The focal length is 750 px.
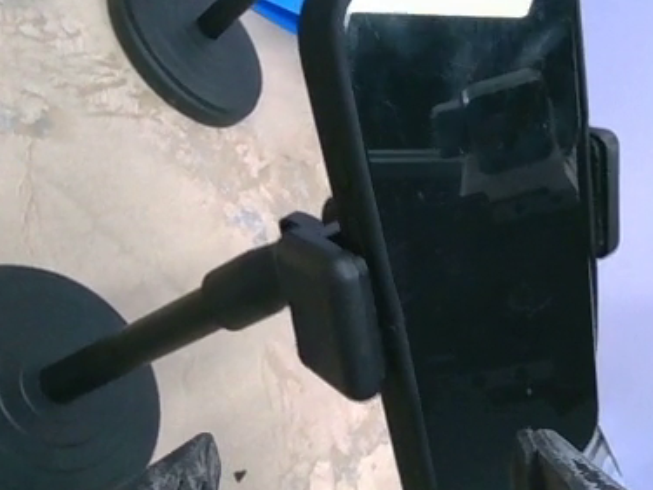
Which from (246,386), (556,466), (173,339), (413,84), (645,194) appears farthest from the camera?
(645,194)

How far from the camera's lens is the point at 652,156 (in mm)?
716

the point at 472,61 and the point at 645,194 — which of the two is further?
the point at 645,194

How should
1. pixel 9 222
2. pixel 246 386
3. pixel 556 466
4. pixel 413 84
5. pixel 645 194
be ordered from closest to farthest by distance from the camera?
pixel 556 466
pixel 413 84
pixel 9 222
pixel 246 386
pixel 645 194

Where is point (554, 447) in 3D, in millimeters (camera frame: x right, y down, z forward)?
(42, 37, 131)

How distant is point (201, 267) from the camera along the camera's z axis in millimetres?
431

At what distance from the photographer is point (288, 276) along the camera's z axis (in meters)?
0.160

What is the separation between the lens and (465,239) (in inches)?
6.43

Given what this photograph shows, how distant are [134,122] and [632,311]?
541mm

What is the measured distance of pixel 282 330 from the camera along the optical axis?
46.1 cm

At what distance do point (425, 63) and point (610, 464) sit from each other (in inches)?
29.34

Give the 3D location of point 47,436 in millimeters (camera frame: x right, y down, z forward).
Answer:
(-109, 76, 302)

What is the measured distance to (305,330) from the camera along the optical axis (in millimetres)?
160

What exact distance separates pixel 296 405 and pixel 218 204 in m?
0.129

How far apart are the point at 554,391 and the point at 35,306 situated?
22.4 cm

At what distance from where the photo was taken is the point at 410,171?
151 millimetres

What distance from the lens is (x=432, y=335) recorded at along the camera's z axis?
0.164 meters

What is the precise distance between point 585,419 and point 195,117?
340 millimetres

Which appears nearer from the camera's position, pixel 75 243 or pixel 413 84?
pixel 413 84

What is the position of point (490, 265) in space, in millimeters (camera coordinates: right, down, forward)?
(38, 5, 169)

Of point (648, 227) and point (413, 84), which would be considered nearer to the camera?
point (413, 84)

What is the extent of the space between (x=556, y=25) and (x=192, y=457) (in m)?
0.119

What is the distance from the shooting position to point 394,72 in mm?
144
